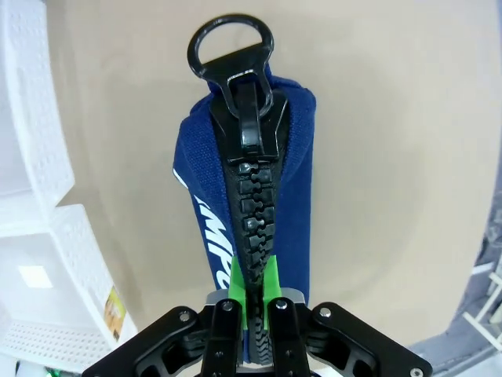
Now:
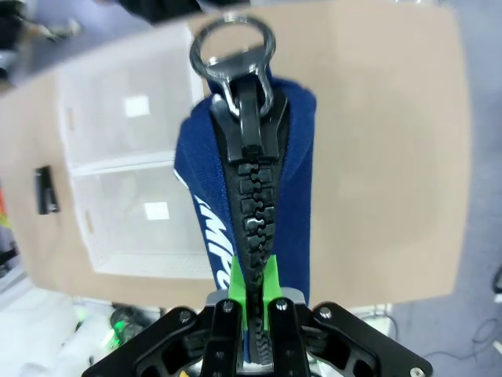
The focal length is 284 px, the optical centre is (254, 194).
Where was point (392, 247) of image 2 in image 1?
[382, 303]
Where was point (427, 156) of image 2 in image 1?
[446, 175]
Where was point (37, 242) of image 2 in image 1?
out of view
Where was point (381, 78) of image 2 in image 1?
[385, 43]
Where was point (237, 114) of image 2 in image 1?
moved
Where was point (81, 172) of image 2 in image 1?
out of view
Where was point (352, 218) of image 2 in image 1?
[326, 277]
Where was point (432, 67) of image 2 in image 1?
[462, 31]
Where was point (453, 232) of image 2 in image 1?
[462, 270]
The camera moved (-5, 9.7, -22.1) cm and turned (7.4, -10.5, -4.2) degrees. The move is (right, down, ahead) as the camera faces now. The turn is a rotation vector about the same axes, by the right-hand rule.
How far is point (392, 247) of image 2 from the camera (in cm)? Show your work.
Same point in image 1: (382, 303)
Lens distortion: too large to triangulate
Depth ≈ 49.9 cm
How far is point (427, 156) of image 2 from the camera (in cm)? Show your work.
Same point in image 1: (446, 175)
Lens distortion: too large to triangulate
Depth ≈ 44.6 cm
